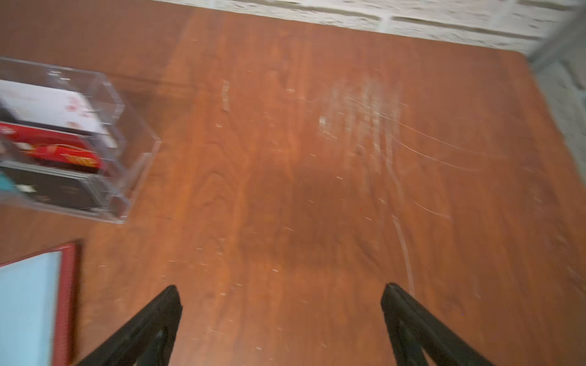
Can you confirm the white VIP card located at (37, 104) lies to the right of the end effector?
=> Nope
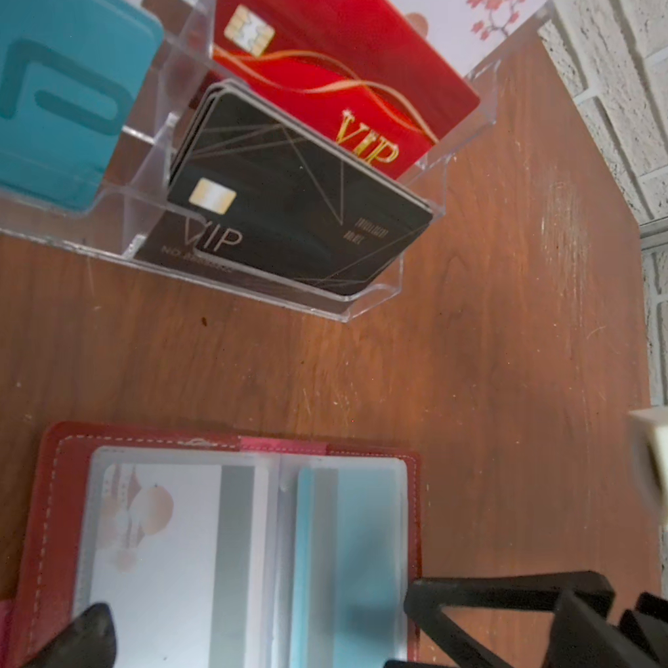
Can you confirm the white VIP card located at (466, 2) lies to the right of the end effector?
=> Yep
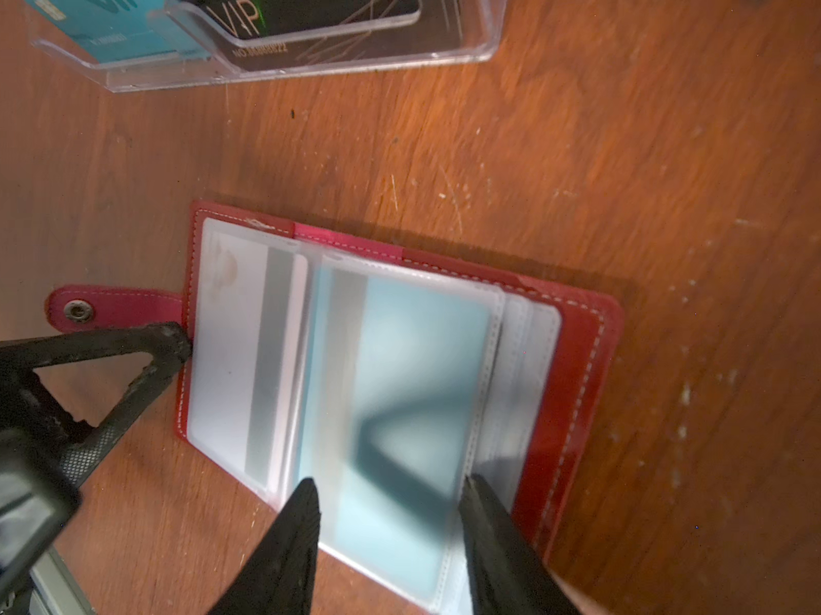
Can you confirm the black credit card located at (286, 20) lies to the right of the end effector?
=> Nope
